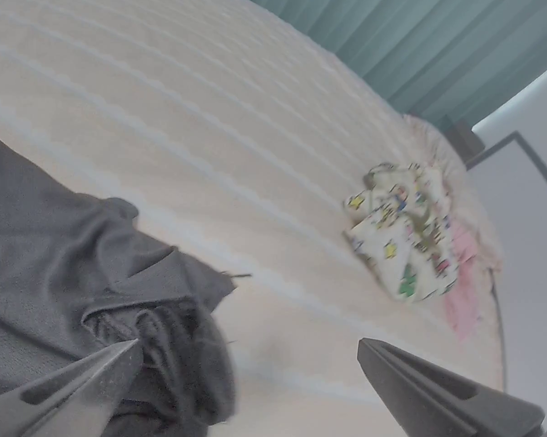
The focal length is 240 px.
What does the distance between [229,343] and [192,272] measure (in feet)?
0.211

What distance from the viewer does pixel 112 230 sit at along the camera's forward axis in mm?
137

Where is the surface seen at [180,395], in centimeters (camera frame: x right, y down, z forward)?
(-5.4, 10.6, 11.2)

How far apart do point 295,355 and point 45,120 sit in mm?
326

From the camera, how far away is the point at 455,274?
330 millimetres

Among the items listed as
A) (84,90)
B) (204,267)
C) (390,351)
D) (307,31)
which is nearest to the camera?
(390,351)

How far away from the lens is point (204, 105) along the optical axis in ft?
0.930

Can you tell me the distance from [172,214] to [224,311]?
0.306 ft

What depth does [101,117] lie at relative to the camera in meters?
0.192

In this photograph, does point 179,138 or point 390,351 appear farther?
point 179,138

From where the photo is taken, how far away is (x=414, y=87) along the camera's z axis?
4.073 feet

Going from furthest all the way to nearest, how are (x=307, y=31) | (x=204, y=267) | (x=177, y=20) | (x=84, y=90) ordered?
(x=307, y=31) → (x=177, y=20) → (x=84, y=90) → (x=204, y=267)

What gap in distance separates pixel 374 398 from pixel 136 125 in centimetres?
40.2

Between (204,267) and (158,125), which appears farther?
(158,125)

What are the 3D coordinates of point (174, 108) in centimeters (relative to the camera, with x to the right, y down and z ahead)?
(-11.6, -13.3, 25.2)

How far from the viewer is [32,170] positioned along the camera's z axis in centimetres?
11.4

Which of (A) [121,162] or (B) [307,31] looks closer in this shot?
(A) [121,162]

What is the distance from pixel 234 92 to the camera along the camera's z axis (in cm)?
33.7

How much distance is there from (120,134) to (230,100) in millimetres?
174

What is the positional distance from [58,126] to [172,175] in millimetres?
126

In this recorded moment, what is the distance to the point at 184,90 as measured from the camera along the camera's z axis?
278 mm

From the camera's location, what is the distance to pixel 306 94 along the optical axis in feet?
1.603

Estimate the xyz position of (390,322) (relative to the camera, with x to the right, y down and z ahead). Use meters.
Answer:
(0.164, 0.140, 0.291)
